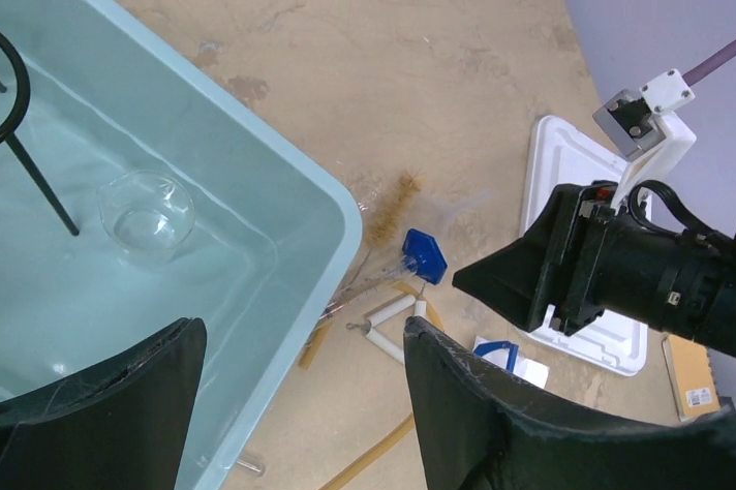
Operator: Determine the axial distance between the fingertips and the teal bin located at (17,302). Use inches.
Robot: It's 3.9 in.
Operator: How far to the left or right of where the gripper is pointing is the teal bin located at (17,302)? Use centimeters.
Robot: 20.8 cm to the left, roughly.
